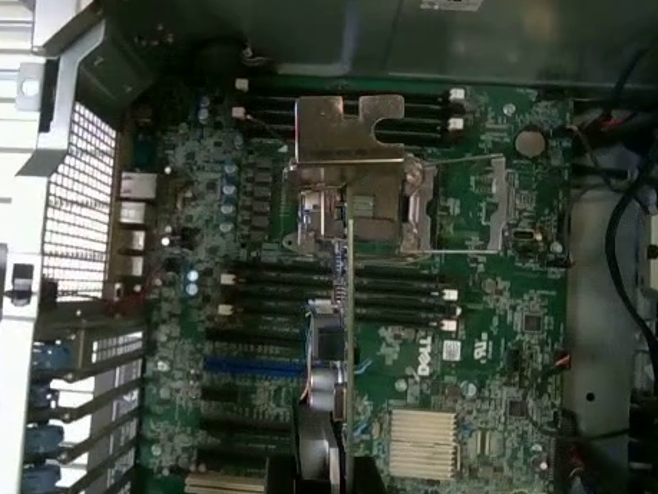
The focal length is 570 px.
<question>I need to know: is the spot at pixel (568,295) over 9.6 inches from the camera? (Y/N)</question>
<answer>Y</answer>
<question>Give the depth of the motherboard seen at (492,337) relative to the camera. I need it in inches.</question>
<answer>around 15.4 inches</answer>
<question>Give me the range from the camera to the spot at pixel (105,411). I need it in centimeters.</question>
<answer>around 31.9 centimeters</answer>
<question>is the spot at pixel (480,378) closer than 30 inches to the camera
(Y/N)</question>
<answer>Y</answer>
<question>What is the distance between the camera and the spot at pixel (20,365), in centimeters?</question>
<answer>around 23.6 centimeters</answer>
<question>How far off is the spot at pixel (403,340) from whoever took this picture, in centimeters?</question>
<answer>around 38.9 centimeters</answer>
